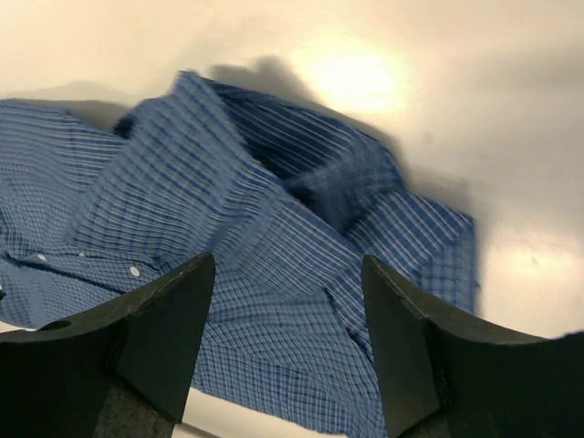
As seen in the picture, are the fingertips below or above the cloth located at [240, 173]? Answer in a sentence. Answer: In the picture, the fingertips are below the cloth located at [240, 173].
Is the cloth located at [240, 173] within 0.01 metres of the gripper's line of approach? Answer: No.
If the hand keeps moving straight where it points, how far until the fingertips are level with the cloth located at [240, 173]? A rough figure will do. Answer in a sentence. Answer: Moving straight along its axis, the tool tip reaches the level of the cloth located at [240, 173] after 0.07 metres.
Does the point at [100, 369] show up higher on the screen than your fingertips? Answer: No.
